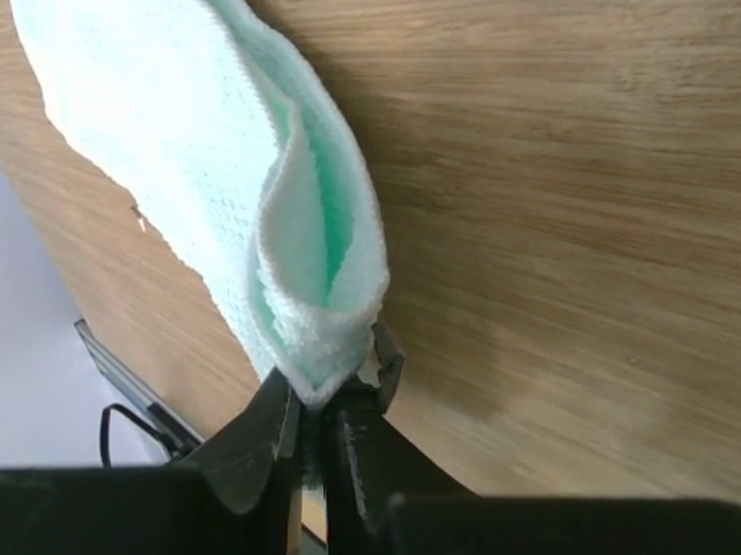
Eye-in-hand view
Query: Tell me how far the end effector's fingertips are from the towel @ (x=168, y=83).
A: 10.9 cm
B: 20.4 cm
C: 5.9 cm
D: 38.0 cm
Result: A
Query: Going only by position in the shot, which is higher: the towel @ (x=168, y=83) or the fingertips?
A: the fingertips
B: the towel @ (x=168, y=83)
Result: B
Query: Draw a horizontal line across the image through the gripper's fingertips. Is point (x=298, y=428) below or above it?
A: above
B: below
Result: B
